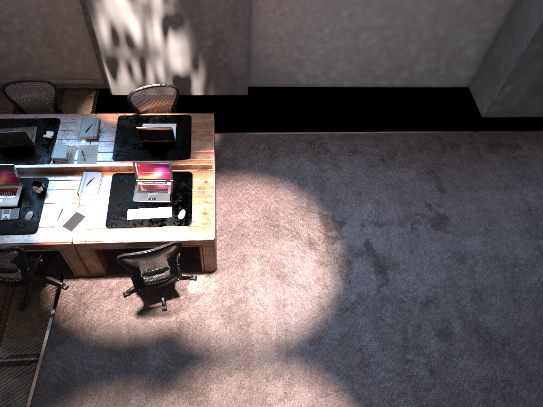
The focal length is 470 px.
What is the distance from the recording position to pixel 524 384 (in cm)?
480

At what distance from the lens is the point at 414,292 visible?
5.30 metres

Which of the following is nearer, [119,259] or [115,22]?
[119,259]

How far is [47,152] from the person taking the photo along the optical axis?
512cm

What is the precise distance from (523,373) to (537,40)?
4.02 metres

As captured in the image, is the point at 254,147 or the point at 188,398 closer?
the point at 188,398

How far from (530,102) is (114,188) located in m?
5.88

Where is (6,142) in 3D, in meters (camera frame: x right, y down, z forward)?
(-2.84, -0.66, 5.04)

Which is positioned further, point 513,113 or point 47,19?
point 513,113

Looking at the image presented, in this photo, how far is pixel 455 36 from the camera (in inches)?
258

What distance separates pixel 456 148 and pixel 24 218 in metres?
5.48

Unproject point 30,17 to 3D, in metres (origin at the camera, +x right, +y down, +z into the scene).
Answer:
(-3.00, -2.31, 5.85)

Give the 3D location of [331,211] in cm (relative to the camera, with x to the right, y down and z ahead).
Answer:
(74, 10, 585)

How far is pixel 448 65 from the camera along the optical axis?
6.98 meters

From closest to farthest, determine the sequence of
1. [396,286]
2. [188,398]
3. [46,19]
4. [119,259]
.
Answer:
[119,259] → [188,398] → [396,286] → [46,19]

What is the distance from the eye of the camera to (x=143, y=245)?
468 centimetres

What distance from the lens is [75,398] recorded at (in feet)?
14.6

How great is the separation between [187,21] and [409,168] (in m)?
3.41

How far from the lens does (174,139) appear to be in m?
5.25

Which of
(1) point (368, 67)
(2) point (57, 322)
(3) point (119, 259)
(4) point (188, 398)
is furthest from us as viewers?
(1) point (368, 67)

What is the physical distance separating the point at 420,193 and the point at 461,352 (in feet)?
6.72

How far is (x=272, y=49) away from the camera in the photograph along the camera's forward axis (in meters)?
6.51

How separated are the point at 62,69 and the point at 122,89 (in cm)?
91
